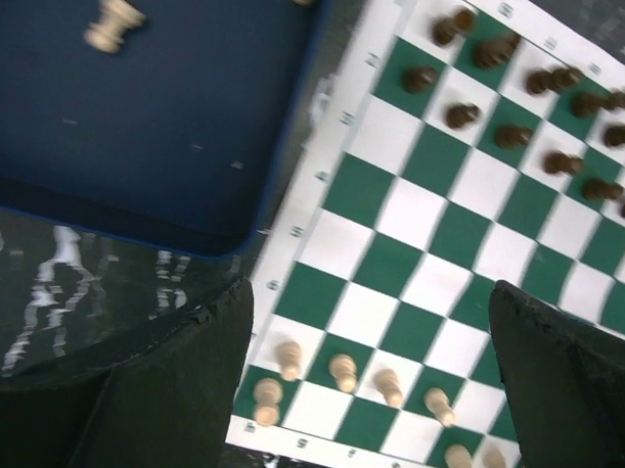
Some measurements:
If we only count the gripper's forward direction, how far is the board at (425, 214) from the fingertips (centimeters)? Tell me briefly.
11 centimetres or so.
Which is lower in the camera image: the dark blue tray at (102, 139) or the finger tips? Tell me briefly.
The finger tips are lower in the camera image.
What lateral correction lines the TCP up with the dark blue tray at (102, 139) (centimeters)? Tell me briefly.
Looks like 14 centimetres left.
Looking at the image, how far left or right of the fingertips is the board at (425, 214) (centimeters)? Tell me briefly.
Roughly 3 centimetres right.
